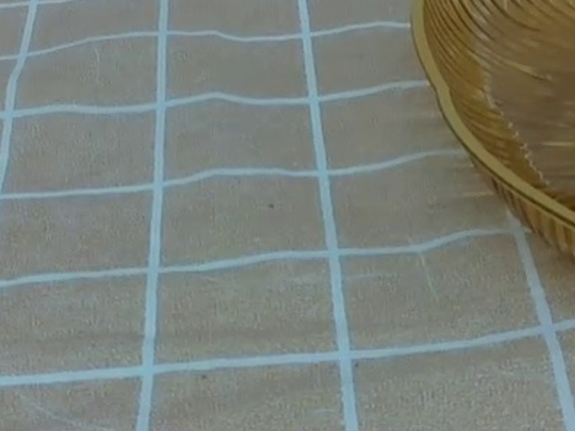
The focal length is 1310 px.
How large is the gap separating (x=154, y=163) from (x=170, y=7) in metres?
0.093

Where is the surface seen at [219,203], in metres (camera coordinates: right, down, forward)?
(-0.019, -0.003, 0.367)

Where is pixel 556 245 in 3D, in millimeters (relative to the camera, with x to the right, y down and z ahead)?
(63, 7, 313)

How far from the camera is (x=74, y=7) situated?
0.465 meters

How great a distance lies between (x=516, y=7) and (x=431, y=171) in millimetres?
66

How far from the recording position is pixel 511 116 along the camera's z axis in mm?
379

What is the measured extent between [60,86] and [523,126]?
14.8cm

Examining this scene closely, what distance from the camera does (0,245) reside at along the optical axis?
35.9 cm

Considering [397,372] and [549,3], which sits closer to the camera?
[397,372]

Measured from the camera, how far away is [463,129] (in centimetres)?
32.1

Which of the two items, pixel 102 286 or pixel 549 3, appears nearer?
pixel 102 286

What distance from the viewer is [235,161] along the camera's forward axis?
0.383 m

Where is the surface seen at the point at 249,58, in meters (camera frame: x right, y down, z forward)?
(-0.013, -0.050, 0.429)

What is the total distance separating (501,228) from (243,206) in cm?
7.1

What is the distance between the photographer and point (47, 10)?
465 millimetres

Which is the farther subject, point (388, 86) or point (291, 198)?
point (388, 86)

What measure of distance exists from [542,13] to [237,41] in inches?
3.84

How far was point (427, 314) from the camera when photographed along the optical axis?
1.066ft

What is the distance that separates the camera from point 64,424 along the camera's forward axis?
0.303 metres

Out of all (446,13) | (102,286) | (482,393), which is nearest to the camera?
(482,393)

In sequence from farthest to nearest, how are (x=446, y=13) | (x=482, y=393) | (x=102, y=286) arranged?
1. (x=446, y=13)
2. (x=102, y=286)
3. (x=482, y=393)

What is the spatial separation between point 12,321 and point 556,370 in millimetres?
136

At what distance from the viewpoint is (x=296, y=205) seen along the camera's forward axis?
14.35 inches
